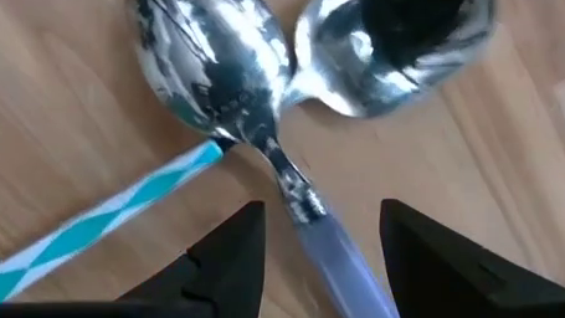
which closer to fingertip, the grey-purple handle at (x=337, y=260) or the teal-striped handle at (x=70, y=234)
The grey-purple handle
